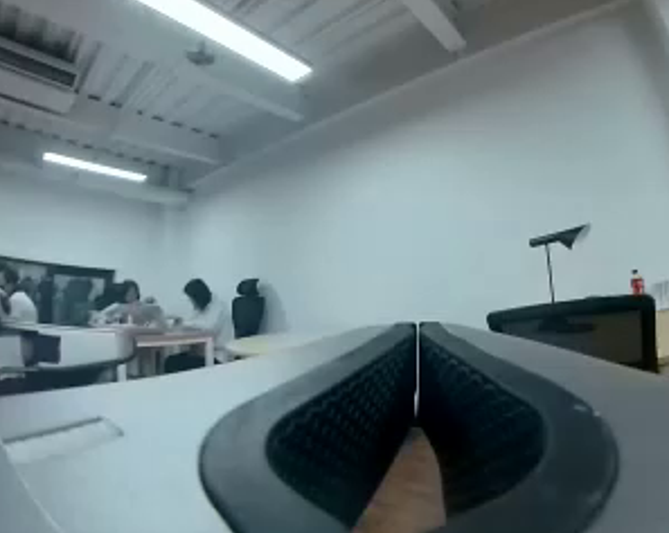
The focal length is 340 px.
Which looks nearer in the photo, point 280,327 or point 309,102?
point 309,102

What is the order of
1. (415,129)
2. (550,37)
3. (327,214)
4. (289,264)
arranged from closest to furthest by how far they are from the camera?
(550,37) < (415,129) < (327,214) < (289,264)

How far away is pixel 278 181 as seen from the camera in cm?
371.4

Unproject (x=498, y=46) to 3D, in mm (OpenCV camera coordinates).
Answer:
(1128, -1522, 1838)

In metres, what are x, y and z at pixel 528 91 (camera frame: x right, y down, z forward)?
(1.293, -1.140, 1.811)

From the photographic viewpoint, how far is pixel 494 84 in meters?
1.977

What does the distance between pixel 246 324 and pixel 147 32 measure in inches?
109.25

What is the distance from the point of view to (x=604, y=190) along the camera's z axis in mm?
1564

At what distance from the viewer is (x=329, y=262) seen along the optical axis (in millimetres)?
3157

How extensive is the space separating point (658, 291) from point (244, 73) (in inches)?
135.93

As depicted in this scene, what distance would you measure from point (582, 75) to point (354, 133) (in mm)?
1982

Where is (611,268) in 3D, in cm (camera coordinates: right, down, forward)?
(156.2, 11.7, 159.2)

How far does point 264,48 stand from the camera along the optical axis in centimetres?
172.3

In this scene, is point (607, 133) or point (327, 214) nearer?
point (607, 133)

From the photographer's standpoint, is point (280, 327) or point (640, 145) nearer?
point (640, 145)

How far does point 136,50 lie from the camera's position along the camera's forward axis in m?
2.186

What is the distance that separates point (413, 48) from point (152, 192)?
14.547 feet

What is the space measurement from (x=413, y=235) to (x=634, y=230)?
1523mm

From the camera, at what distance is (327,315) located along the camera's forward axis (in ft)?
10.469

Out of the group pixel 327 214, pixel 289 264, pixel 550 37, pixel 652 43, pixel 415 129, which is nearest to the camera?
pixel 652 43

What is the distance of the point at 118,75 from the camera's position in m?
2.909

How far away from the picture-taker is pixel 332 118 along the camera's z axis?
3027 millimetres

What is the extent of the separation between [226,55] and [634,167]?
3.300 meters
